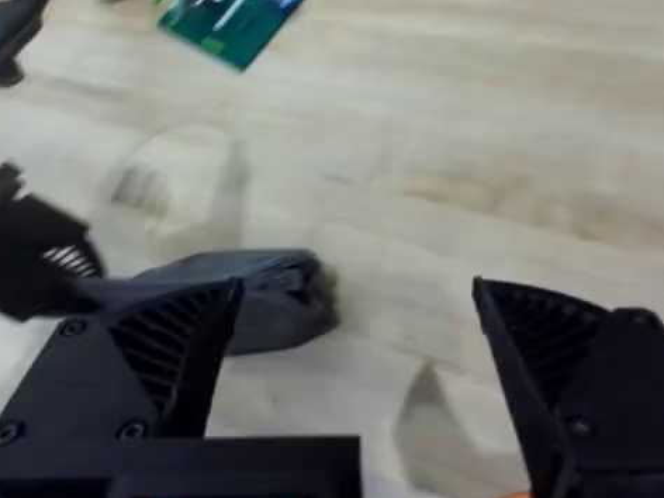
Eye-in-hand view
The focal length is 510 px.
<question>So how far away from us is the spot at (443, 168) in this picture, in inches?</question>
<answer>18.5 in</answer>
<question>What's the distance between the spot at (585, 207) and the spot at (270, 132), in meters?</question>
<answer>0.315 m</answer>
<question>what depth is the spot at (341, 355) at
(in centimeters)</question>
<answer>44.1 cm</answer>
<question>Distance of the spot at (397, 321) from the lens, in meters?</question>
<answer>0.434 m</answer>
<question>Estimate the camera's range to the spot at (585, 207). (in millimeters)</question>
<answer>417 mm</answer>
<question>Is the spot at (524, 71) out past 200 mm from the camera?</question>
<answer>yes</answer>
